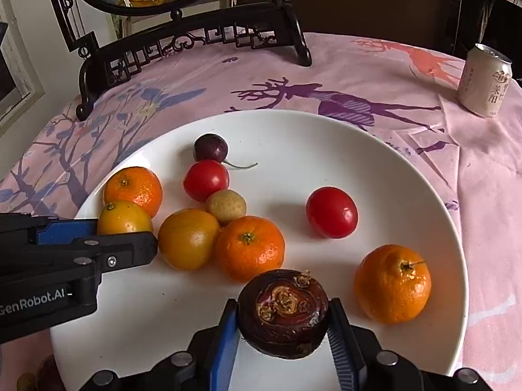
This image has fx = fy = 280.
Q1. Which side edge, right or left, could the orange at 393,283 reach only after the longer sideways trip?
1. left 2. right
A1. 1. left

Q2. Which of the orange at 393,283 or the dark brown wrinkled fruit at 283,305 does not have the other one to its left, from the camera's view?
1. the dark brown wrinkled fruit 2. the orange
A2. 1. the dark brown wrinkled fruit

